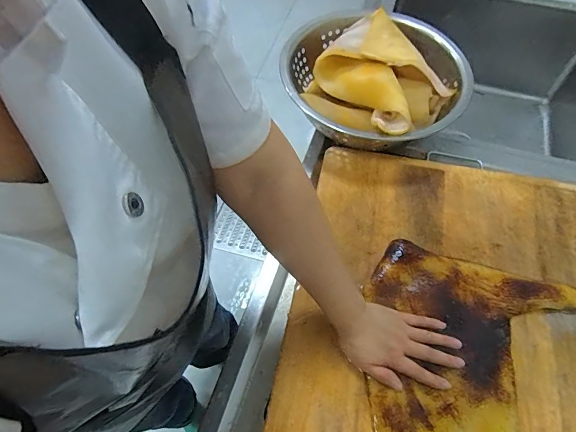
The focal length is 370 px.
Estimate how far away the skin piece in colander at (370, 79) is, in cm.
66.7
